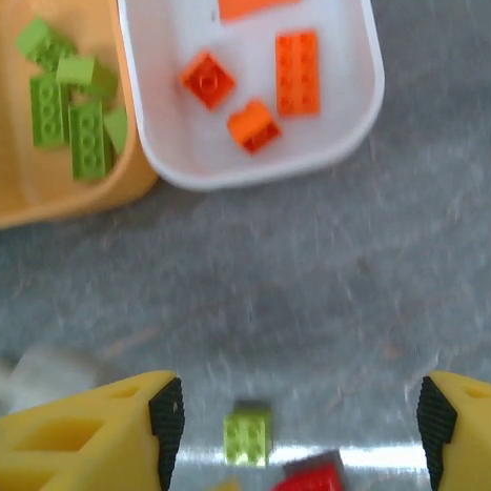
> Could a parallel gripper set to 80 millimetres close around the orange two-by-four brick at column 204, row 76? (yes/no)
Yes
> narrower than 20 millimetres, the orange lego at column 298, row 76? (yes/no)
No
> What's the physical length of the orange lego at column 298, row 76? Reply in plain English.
Physically, the orange lego at column 298, row 76 is about 64 millimetres in length.
